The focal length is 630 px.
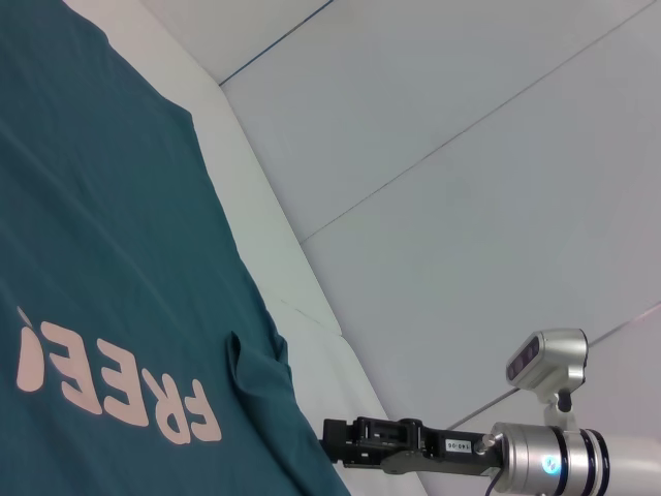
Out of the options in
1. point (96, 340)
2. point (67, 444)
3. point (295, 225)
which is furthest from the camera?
point (295, 225)

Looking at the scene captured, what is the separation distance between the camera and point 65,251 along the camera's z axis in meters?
0.392

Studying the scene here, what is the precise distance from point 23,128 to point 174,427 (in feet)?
0.748

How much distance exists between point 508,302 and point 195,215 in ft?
1.572

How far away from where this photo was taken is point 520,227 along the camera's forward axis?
3.024 ft

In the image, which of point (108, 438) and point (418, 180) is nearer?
point (108, 438)

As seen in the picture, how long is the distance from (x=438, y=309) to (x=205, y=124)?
44.2 centimetres

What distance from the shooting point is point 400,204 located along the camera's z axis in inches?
39.81

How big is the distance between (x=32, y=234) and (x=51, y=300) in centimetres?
4.7

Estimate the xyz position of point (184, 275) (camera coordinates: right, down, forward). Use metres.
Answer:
(-0.118, 0.019, 0.535)

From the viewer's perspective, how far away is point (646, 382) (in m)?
0.806

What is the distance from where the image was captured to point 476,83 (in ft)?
3.324

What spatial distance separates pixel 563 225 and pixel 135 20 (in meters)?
0.681

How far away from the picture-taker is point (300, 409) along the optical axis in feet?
2.001

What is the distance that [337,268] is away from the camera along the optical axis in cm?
102.4

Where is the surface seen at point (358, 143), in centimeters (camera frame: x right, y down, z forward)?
(6.0, -18.7, 107.3)

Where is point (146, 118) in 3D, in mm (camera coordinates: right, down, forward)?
(-193, -146, 687)

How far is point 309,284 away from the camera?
0.948 m

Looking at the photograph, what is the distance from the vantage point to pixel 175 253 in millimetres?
547

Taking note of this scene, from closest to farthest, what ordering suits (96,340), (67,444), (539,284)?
1. (67,444)
2. (96,340)
3. (539,284)

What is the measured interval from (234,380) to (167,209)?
0.184m

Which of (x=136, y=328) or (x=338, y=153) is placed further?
(x=338, y=153)

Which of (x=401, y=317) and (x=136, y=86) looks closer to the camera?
(x=136, y=86)
